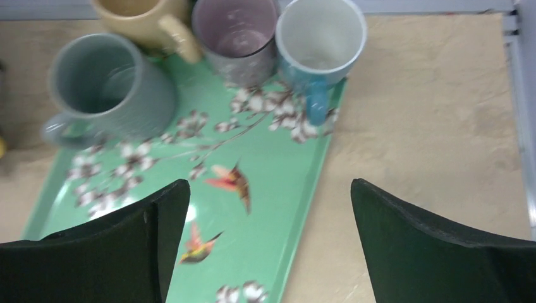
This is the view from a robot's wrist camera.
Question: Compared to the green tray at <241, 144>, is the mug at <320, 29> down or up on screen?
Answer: Up.

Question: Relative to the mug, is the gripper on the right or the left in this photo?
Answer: Left.

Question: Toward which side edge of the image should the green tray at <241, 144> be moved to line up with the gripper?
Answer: Right.

